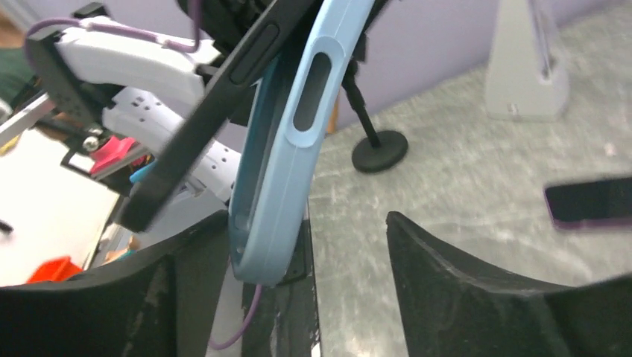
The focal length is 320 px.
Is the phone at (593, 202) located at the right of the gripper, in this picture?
Yes.
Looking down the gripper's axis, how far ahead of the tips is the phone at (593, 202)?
Close to 13.7 cm.
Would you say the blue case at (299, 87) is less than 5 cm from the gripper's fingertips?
No.
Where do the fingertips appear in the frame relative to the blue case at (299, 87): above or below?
In the frame, the fingertips are below the blue case at (299, 87).
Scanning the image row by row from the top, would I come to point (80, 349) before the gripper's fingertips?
No.
